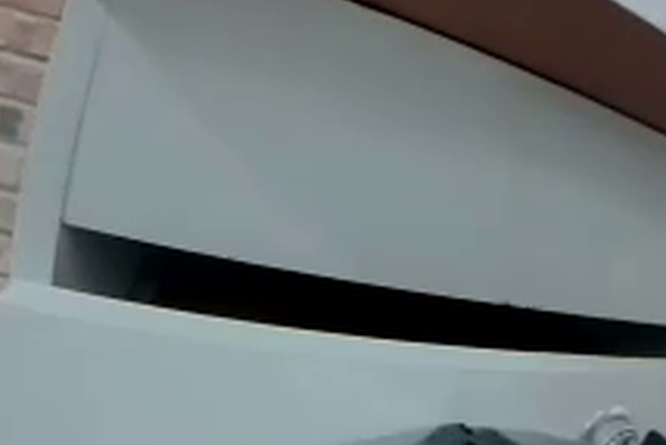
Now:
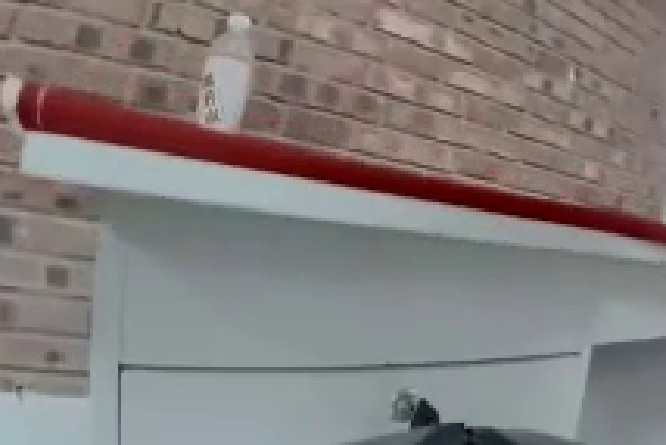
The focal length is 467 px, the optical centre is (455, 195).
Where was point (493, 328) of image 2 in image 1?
[657, 275]
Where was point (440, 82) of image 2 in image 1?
hidden
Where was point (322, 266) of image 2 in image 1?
[429, 114]
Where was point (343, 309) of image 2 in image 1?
[454, 196]
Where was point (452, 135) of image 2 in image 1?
hidden
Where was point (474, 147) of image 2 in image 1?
hidden
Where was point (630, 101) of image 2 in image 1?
out of view
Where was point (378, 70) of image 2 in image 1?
hidden
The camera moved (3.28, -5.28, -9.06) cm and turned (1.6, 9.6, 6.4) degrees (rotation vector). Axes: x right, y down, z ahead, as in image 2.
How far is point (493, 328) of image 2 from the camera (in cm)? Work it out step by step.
Match in image 1: (657, 275)
Lens distortion: too large to triangulate
Depth: about 29.0 cm
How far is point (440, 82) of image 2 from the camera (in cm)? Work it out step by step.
Match in image 1: hidden, so can't triangulate
Depth: about 93.2 cm
